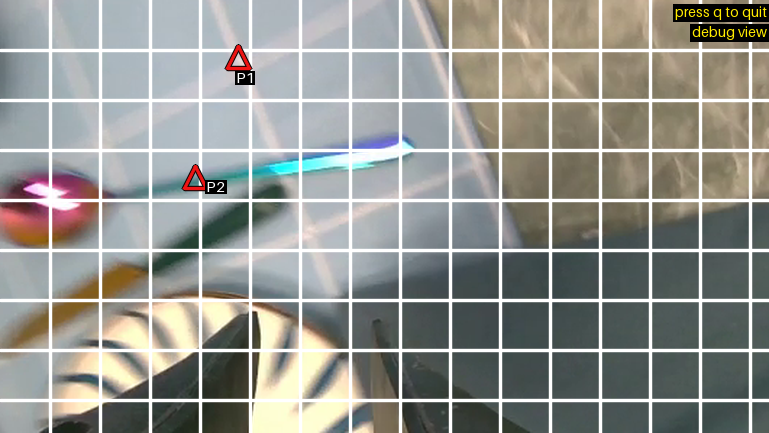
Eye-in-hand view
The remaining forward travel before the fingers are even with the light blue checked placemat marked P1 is 157mm.
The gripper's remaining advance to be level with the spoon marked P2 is 125mm.
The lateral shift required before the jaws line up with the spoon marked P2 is 65mm left.
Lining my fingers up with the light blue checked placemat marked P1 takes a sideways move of 42mm left.
